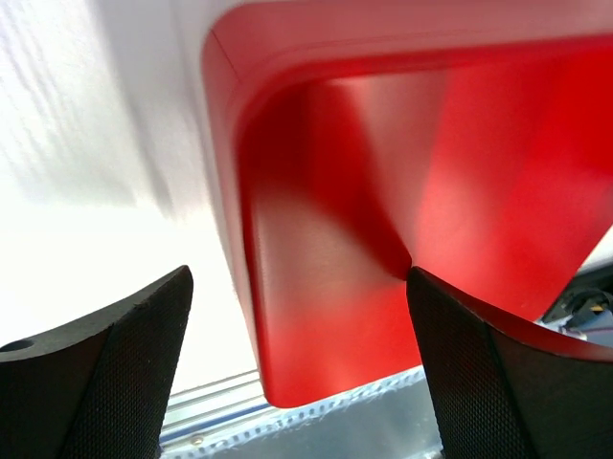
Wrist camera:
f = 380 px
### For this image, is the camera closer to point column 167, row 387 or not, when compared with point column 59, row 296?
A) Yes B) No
A

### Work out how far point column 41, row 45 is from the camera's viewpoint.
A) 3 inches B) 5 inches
B

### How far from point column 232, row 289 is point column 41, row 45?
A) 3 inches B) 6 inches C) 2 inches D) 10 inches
B

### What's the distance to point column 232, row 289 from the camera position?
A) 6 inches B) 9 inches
B

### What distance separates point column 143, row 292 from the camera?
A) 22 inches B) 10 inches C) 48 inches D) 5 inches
D

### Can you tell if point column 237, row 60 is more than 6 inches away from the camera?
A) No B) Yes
A

